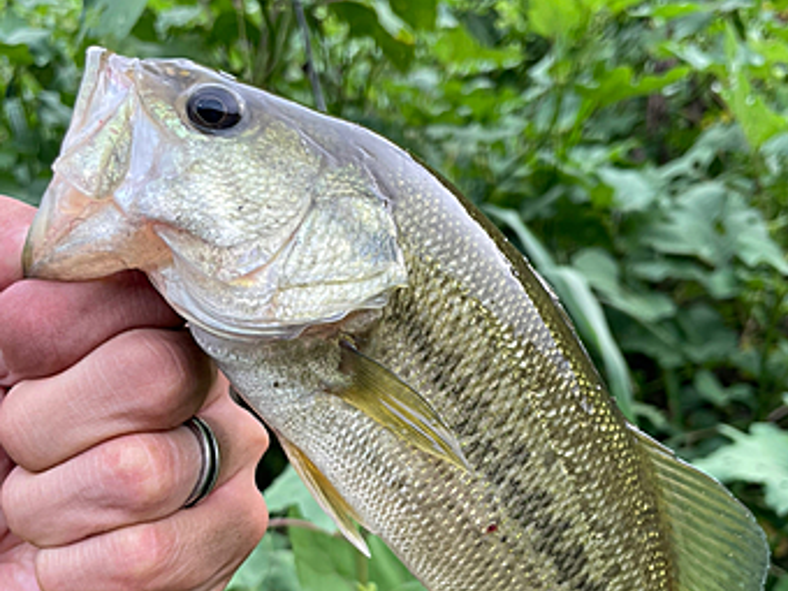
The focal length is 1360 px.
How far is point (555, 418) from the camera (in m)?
0.33
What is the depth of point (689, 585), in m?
0.36
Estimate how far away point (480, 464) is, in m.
0.33
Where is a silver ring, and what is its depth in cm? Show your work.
Position in the image: (207, 462)
Edges: (200, 501), (205, 422)
Apparent span = sqrt((205 - 200)^2 + (501 - 422)^2) = 79 px
Real span: about 1.9 cm
Depth = focal length * real span / apparent span = 1360 * 1.9 / 79 = 32.7 cm
